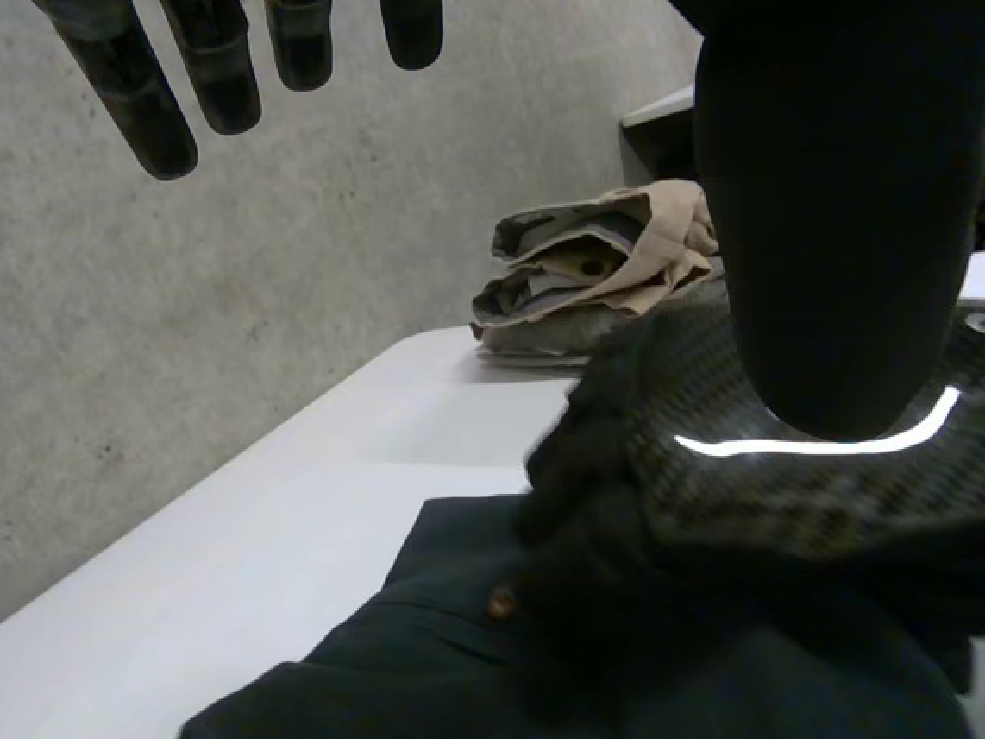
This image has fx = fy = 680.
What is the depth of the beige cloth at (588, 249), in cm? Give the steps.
True span: about 8.6 cm
Edge pixels: (579, 202), (600, 304)
Span in the image = sqrt((600 - 579)^2 + (304 - 202)^2) = 104 px
Depth = focal length * true span / span in the image = 680 * 8.6 / 104 = 56.2 cm
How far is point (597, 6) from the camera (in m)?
1.628
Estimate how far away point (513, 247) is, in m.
0.605
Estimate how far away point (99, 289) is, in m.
0.629
